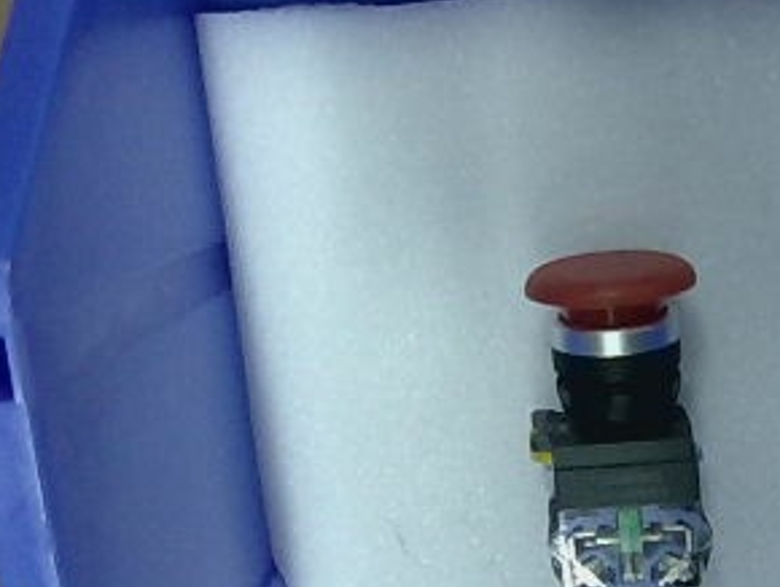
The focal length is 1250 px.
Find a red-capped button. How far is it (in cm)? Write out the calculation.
Pixel: (614, 286)
Endpoints: (525, 289), (687, 289)
Span in pixels = 687 - 525 = 162 px
Physical span: about 3.5 cm
Depth = focal length * physical span / span in pixels = 1250 * 3.5 / 162 = 27.0 cm
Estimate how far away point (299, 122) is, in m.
0.292
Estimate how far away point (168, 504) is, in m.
0.253
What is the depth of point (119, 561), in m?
0.228
